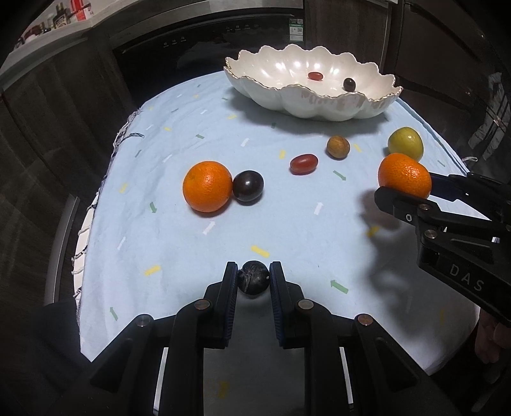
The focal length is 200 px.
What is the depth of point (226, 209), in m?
0.17
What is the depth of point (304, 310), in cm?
7.1
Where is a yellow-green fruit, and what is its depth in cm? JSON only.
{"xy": [405, 140], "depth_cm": 15.8}
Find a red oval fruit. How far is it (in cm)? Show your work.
Position in the image: (304, 164)
Endpoints: (303, 154), (304, 174)
Apparent size = √((304 − 303)² + (174 − 154)²) = 20 px
True size ≈ 1.9 cm
Depth = focal length × true size / apparent size = 200 × 1.9 / 20 = 19.0 cm
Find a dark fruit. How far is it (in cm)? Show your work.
Position in the image: (249, 182)
Endpoints: (232, 186), (263, 186)
Apparent size = 263 − 232 = 31 px
True size ≈ 2.6 cm
Depth = focal length × true size / apparent size = 200 × 2.6 / 31 = 16.8 cm
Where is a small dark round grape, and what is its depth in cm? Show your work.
Position in the image: (252, 276)
Endpoints: (253, 260), (253, 295)
Apparent size = 295 − 260 = 35 px
True size ≈ 2.1 cm
Depth = focal length × true size / apparent size = 200 × 2.1 / 35 = 12.0 cm
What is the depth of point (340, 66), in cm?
28.5
